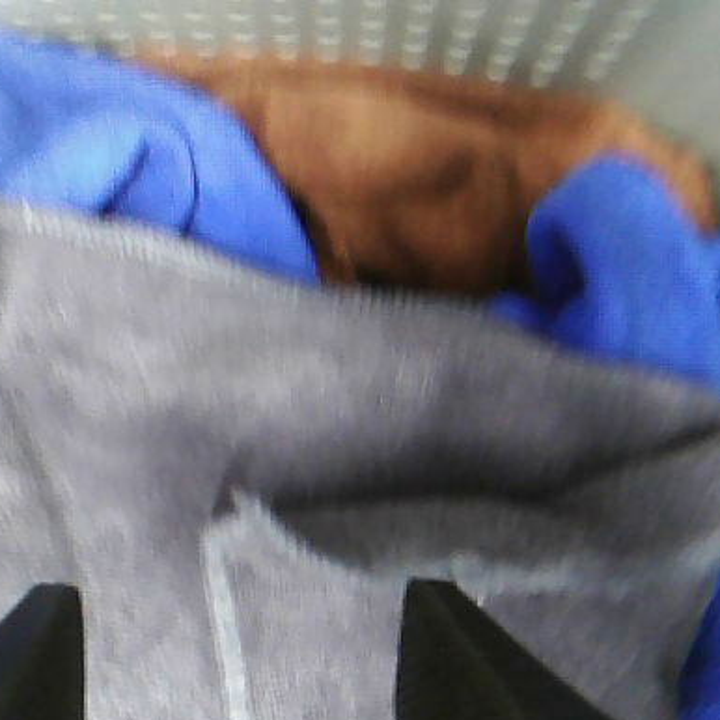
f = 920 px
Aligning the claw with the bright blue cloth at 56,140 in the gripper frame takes 0.038 m left and 0.055 m up.
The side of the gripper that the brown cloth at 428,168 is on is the right.
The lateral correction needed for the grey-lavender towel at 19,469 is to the left.
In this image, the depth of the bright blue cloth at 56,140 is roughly 0.204 m.
